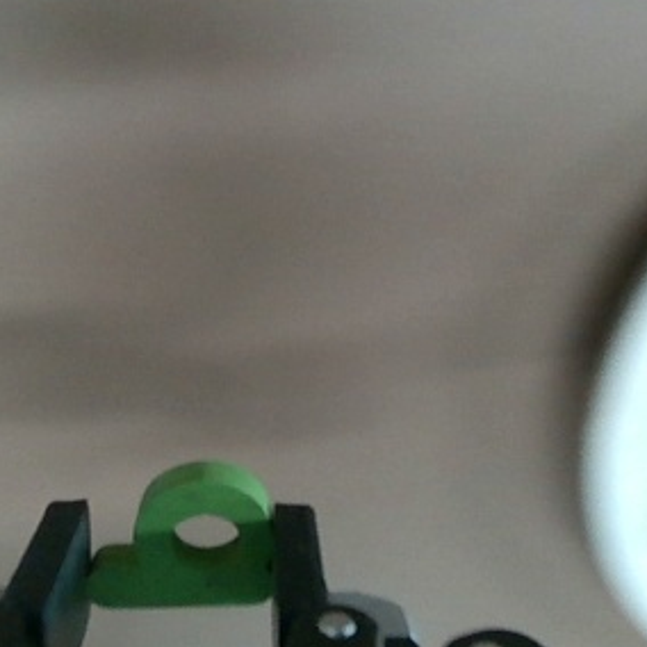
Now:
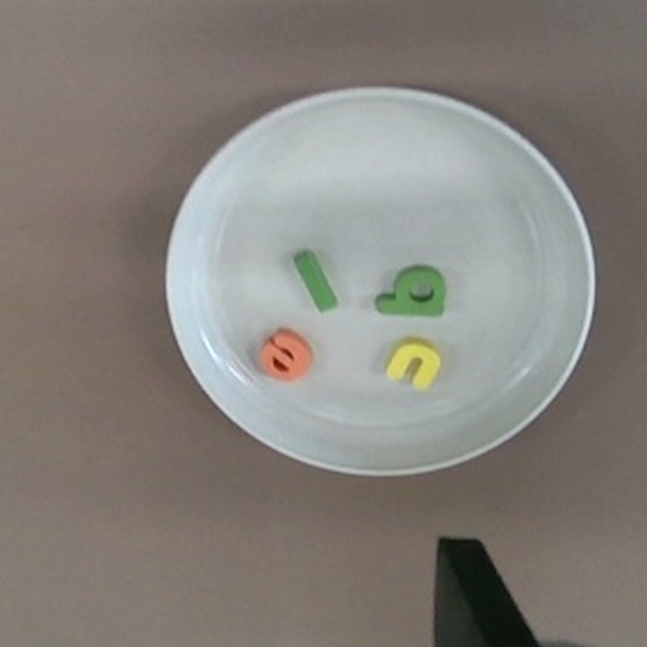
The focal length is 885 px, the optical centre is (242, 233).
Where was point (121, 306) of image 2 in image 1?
[442, 487]
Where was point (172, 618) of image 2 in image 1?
out of view
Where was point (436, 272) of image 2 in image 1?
out of view
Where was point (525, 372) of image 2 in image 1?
out of view
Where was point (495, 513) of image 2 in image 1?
out of view
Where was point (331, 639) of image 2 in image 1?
out of view
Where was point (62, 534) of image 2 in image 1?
out of view
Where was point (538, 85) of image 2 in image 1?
out of view
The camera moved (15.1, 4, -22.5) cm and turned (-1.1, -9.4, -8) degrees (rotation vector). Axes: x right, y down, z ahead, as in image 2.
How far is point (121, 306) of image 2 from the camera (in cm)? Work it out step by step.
Match in image 1: (442, 487)
Lens distortion: small
Without the rotation = (442, 487) rotated by (1.1, 9.4, 8) degrees = (561, 518)
Shift in x = 561 - 121 = 440 px
Pixels from centre = 561 - 242 = 319 px
Depth = (focal length * move right - pixels from centre * move ahead) / shift = (885 * 15.1 - 319 * (-22.5)) / 440 = (13363.5 - (-7177.5)) / 440 = 20541 / 440 = 46.7 cm
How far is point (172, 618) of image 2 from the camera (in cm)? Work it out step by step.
Match in image 1: out of view, so can't triangulate
Depth by eye: about 53.5 cm
